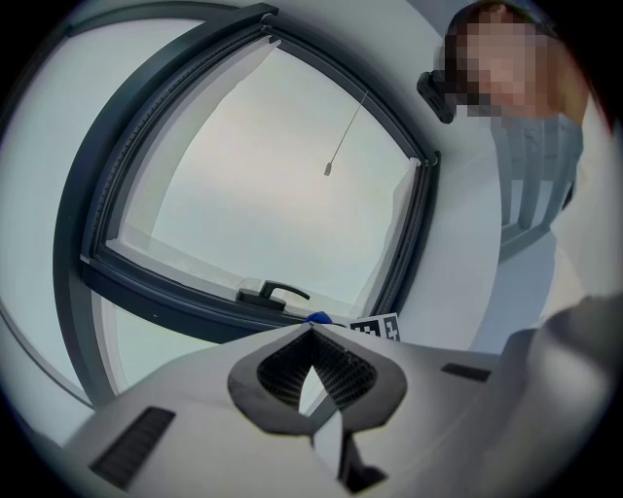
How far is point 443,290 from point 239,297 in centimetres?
58.1

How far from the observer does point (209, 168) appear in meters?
0.26

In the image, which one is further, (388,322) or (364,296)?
(364,296)

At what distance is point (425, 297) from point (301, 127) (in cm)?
64.0

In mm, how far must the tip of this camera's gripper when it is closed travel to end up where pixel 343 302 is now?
389

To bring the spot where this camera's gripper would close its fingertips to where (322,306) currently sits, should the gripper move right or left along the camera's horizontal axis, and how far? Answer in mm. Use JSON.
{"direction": "right", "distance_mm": 31}

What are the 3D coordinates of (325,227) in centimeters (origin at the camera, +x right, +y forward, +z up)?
(4.2, 39.9, 6.3)

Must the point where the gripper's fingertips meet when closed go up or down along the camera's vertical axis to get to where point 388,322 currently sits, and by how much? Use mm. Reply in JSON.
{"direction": "down", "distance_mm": 73}

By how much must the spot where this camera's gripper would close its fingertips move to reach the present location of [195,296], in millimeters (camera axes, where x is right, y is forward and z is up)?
(-231, 126, -37)

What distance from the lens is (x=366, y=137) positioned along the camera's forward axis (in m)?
0.41

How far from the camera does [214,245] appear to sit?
294 mm

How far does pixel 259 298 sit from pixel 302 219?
21.7 cm

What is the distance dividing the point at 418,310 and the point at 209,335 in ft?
1.94

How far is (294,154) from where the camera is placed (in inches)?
13.15

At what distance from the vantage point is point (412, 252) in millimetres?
471

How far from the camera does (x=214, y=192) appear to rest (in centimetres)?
27.7

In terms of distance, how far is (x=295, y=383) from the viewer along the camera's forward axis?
0.266 feet

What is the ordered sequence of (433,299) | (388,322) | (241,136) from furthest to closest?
(433,299) > (241,136) > (388,322)

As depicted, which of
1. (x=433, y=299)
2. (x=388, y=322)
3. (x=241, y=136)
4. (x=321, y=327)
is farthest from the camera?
(x=433, y=299)

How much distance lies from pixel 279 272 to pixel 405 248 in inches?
17.27

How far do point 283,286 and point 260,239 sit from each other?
0.12 m

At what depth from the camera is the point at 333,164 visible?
38.0cm

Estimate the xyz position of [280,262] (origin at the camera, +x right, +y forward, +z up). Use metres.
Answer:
(-0.073, 0.362, -0.031)

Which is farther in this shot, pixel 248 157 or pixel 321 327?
pixel 248 157

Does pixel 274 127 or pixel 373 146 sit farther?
pixel 373 146

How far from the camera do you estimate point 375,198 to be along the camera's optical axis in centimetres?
46.0

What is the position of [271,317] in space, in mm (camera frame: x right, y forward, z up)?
(-88, 309, -153)
